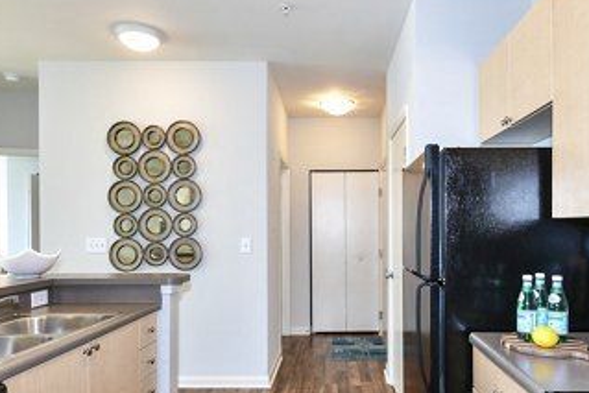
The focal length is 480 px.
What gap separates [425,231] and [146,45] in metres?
2.52

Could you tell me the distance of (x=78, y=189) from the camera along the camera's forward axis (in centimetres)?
416

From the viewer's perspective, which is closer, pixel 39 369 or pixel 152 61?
pixel 39 369

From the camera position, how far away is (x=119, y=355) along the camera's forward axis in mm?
2226

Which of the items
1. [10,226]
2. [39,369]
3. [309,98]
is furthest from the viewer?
[10,226]

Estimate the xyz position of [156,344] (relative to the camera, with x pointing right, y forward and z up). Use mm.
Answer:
(-752, 2662, -824)

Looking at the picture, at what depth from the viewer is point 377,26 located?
11.2 ft

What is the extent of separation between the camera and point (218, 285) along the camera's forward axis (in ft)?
13.2

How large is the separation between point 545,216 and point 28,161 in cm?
639

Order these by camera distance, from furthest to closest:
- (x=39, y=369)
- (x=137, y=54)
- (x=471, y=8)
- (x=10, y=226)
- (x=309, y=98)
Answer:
(x=10, y=226) > (x=309, y=98) > (x=137, y=54) > (x=471, y=8) > (x=39, y=369)

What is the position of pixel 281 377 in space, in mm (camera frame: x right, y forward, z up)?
(-99, 4141, -1608)

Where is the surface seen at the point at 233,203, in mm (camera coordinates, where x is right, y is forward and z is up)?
(-487, 4053, -76)

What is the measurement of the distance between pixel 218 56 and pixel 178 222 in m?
1.39

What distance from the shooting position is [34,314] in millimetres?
2374

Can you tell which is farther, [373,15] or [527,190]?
[373,15]

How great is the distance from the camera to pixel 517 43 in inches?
82.7

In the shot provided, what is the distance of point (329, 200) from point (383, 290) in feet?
4.18

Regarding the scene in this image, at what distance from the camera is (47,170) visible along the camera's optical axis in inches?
165

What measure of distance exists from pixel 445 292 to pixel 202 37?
272 cm

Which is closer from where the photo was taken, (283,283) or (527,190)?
(527,190)

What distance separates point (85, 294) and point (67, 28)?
1967mm

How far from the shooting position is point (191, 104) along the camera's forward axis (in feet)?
13.6

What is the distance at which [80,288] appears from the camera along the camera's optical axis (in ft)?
8.90
